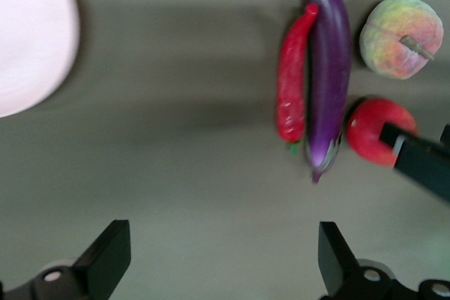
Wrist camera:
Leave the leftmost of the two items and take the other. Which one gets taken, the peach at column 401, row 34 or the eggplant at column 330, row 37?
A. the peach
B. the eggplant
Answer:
A.
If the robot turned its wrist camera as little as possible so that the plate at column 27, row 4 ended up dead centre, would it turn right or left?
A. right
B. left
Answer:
B.
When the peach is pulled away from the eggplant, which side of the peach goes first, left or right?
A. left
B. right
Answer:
B.
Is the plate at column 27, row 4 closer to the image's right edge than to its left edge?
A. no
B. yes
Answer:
A.
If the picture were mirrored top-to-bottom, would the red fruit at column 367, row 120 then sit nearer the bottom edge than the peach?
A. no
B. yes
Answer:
A.
